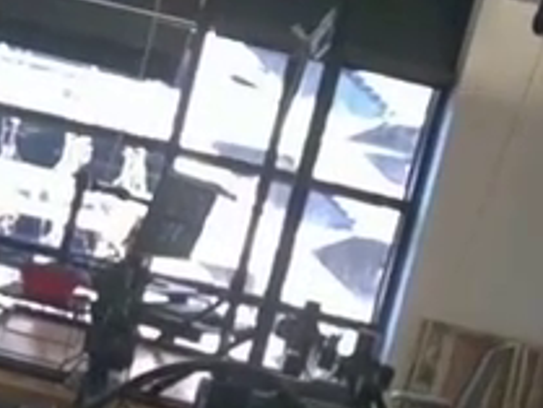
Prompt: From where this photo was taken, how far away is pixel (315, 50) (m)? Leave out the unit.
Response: 4.62

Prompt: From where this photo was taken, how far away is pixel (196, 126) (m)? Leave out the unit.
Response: 4.73

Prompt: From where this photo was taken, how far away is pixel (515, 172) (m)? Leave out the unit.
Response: 4.84

